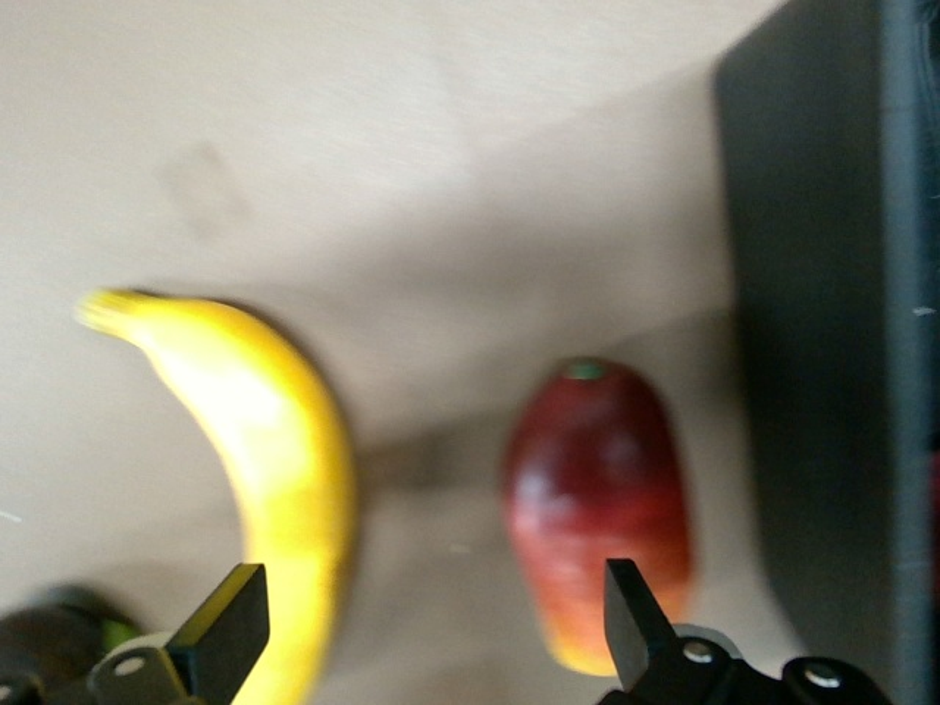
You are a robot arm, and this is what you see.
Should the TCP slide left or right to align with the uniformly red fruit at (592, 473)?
Right
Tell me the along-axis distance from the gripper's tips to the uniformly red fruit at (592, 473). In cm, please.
~1.2 cm
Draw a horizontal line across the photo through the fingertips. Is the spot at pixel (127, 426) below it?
No
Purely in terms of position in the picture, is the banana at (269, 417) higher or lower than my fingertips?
Higher
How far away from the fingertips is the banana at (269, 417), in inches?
~3.1 in
